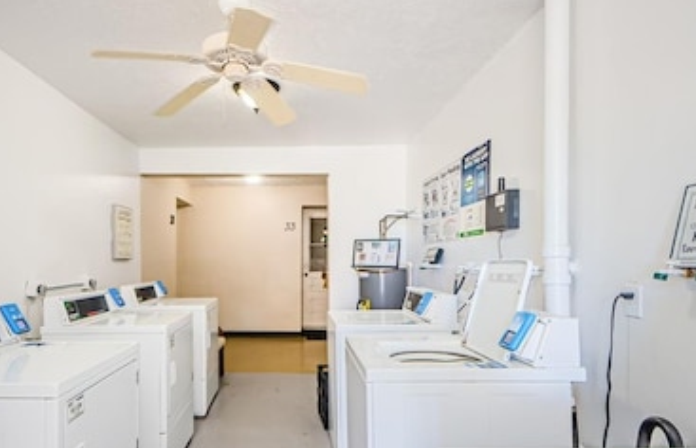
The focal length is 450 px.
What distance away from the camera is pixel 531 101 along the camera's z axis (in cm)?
227

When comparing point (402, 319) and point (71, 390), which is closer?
point (71, 390)

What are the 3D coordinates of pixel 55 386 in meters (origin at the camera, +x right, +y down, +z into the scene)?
(-0.85, 0.47, 1.13)

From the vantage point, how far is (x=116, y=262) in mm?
3532

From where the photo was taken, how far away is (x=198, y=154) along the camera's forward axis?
4.29 metres

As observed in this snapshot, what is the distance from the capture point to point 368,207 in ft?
14.6

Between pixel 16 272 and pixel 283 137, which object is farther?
pixel 283 137

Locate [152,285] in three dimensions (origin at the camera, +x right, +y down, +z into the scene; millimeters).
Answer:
(-1798, 571, 3809)

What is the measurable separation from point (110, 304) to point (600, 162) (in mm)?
2951

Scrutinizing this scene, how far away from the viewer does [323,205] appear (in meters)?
7.21

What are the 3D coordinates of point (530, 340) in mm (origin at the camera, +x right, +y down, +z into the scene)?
(592, 407, 1587)

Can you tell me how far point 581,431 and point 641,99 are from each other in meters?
1.15

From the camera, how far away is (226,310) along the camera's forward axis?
22.3 ft

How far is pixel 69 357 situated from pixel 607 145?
6.71 feet

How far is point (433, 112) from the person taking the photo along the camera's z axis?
3.60 meters

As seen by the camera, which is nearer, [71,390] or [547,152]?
[71,390]

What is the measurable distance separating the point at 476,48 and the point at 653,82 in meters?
1.14

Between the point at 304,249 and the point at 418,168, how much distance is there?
11.0ft

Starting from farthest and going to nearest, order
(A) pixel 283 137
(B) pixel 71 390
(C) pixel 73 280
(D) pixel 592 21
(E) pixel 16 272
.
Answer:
(A) pixel 283 137, (C) pixel 73 280, (E) pixel 16 272, (D) pixel 592 21, (B) pixel 71 390

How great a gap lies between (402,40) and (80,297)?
7.82 ft

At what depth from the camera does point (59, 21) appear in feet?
6.47

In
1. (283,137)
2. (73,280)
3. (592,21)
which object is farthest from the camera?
(283,137)

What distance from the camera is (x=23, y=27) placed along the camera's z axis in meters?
1.99
